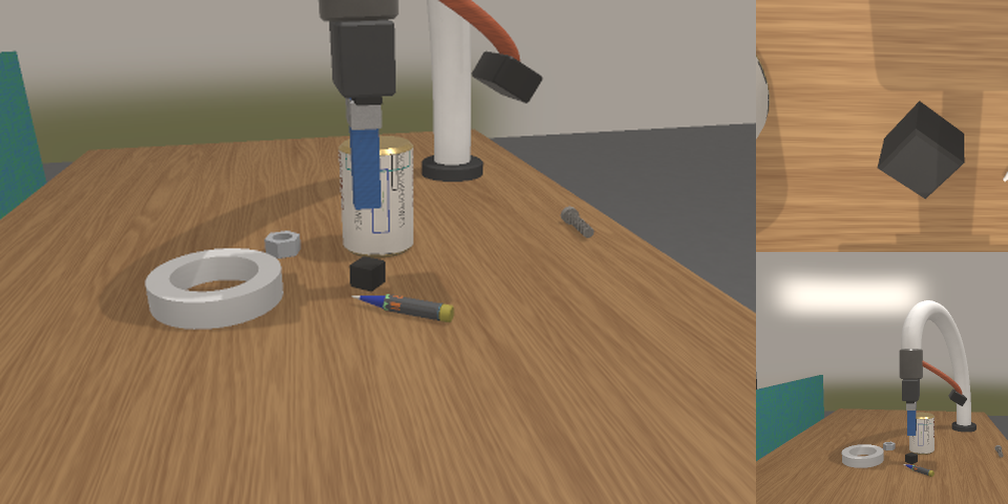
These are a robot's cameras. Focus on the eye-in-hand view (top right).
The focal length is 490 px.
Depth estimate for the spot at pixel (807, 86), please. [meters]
0.196 m or so.
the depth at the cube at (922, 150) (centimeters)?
17.6 cm, roughly.
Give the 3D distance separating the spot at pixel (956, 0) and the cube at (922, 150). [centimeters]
Best guess: 5.5 cm.
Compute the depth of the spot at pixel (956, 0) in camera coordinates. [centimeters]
Around 16.9 cm.
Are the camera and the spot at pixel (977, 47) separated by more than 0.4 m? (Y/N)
N
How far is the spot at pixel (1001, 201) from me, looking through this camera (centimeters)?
The spot at pixel (1001, 201) sits about 21.4 cm away.
